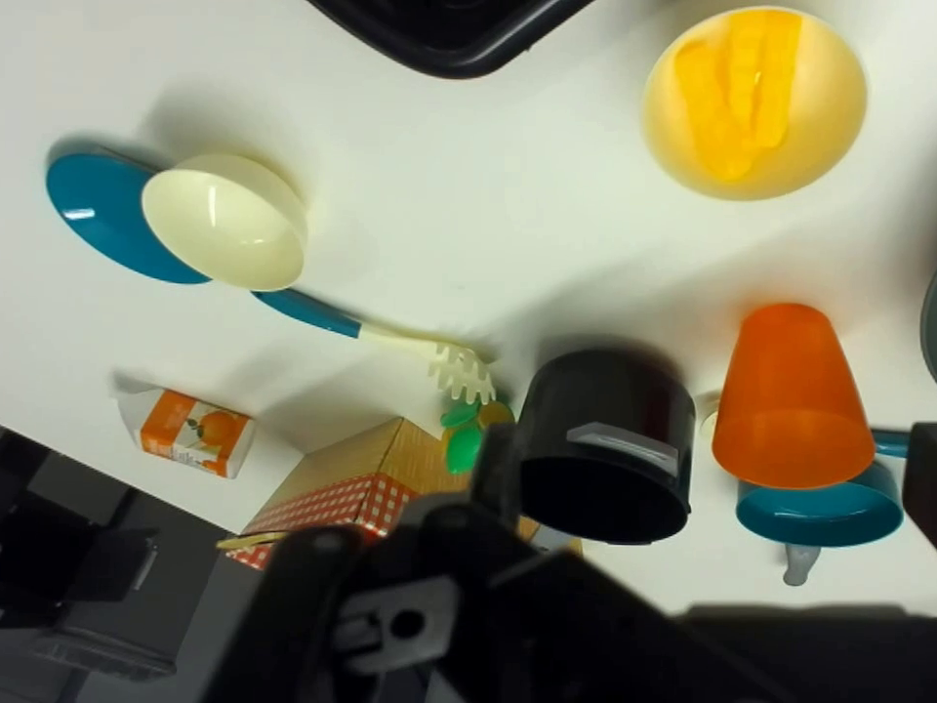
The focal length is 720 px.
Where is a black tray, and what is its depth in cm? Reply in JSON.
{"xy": [452, 37], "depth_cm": 27.7}
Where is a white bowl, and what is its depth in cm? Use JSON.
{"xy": [222, 208], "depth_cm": 38.5}
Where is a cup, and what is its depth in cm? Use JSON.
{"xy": [794, 442], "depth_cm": 38.9}
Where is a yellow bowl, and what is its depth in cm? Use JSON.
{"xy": [829, 81], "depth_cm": 26.9}
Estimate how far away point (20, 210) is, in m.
0.439
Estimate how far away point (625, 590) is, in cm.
9.1
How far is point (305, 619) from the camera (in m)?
0.091
